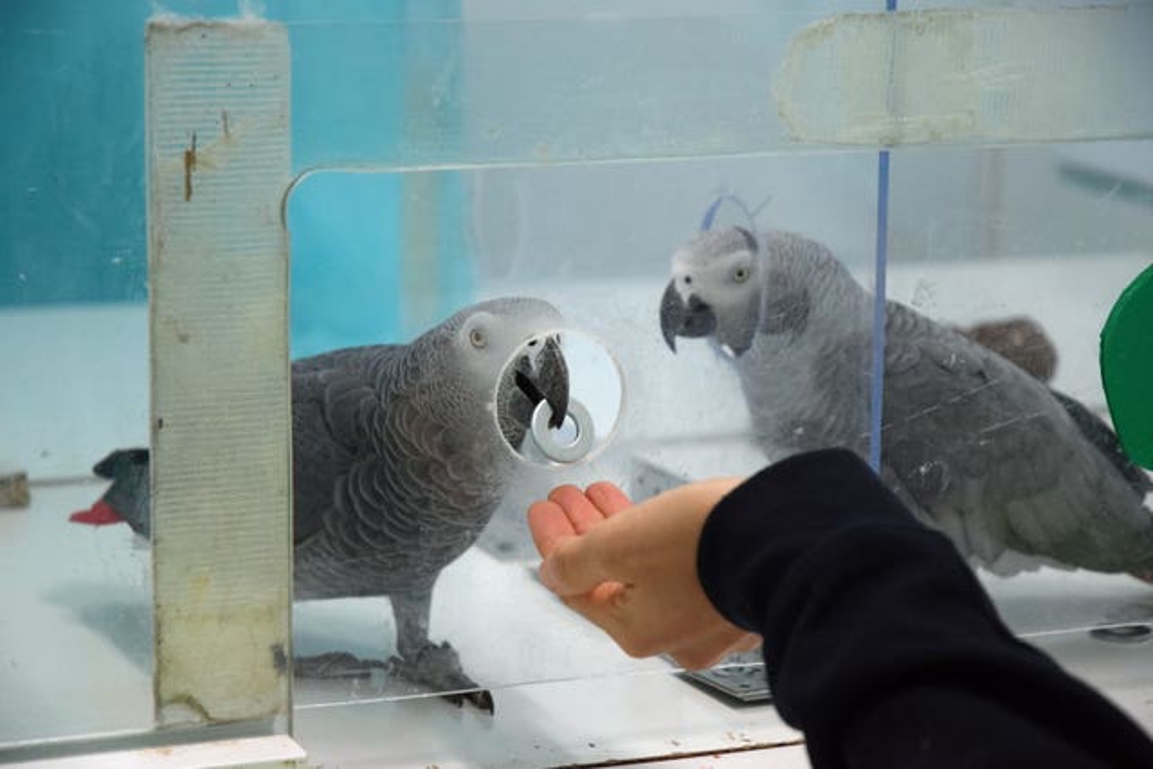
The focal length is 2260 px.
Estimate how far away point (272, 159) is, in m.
0.96
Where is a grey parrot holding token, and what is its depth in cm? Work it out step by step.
Pixel: (406, 467)
Opposite edges: (298, 672), (514, 298)
Apparent span = √((514 − 298)² + (672 − 298)²) = 432 px
Physical span ≈ 21.0 cm
Depth = focal length × physical span / apparent span = 2260 × 21.0 / 432 = 109.9 cm
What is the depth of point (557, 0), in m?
1.01
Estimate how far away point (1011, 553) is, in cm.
119.2
